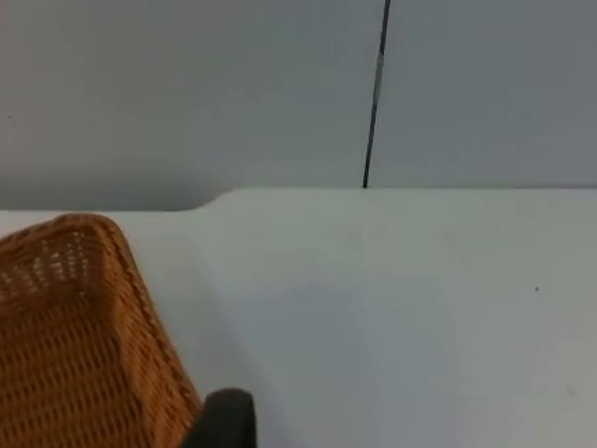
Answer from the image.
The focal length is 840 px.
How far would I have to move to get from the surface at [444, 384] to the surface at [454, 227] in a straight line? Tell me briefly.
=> roughly 15.8 cm
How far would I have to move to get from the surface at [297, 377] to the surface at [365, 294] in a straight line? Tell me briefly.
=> roughly 9.3 cm
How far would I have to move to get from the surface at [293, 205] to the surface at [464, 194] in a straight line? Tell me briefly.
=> roughly 15.1 cm
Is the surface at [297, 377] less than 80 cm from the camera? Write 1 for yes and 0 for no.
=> 1
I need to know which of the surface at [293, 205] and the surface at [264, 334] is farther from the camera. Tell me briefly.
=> I think the surface at [293, 205].
